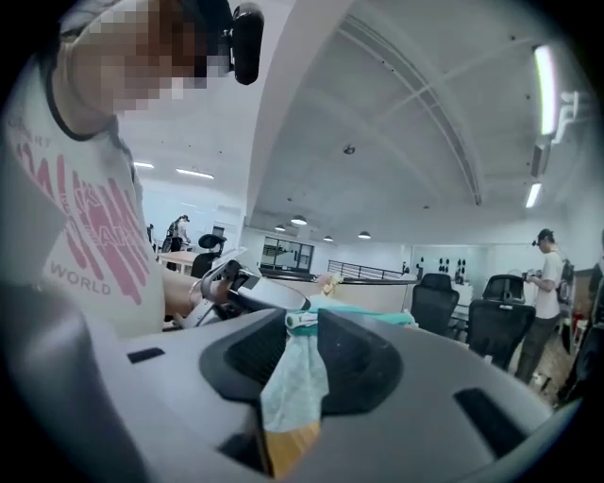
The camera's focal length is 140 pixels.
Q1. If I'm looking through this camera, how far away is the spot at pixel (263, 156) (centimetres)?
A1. approximately 142.7 cm

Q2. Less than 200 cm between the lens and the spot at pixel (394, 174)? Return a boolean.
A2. false

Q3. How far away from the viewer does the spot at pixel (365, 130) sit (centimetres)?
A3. approximately 214.2 cm

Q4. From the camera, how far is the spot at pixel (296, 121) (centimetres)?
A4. approximately 220.7 cm

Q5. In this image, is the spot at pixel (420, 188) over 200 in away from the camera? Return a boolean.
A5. false

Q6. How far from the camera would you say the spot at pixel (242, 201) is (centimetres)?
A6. approximately 484.9 cm

